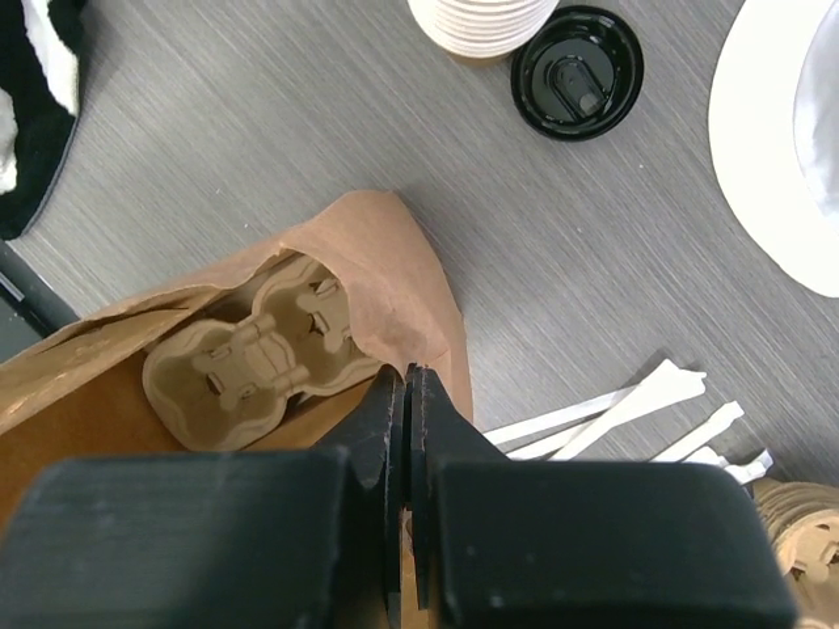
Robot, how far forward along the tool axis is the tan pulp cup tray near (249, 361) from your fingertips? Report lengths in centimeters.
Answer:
It's 14.5 centimeters.
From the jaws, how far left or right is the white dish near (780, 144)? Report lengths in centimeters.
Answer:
Looks like 24.8 centimeters to the right.
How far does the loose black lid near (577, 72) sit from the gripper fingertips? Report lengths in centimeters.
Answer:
The fingertips are 31.2 centimeters from the loose black lid near (577, 72).
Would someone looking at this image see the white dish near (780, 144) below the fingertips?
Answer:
No.
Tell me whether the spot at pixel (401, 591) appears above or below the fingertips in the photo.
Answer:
In the photo, the spot at pixel (401, 591) is below the fingertips.
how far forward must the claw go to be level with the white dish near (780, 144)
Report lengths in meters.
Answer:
Close to 0.232 meters.
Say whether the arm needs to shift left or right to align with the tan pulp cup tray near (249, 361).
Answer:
For the tan pulp cup tray near (249, 361), it's left.
